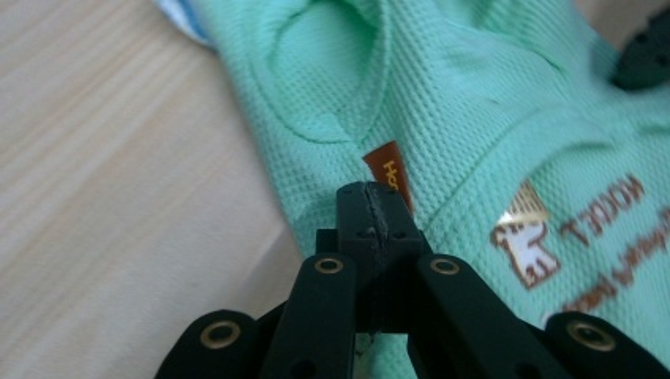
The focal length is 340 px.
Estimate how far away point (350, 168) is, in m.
0.099
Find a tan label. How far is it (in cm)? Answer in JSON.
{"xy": [526, 210], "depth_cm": 11.4}
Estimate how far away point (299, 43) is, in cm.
11.8
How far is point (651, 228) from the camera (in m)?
0.122
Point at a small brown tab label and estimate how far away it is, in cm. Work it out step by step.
Position in the image: (383, 160)
Edge pixels: (378, 149), (411, 207)
Span in the image = sqrt((411 - 378)^2 + (207 - 149)^2) = 67 px
Real span: about 1.9 cm
Depth = focal length * real span / span in the image = 340 * 1.9 / 67 = 9.6 cm
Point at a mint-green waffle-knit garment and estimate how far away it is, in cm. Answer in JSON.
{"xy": [463, 78], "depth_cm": 11.5}
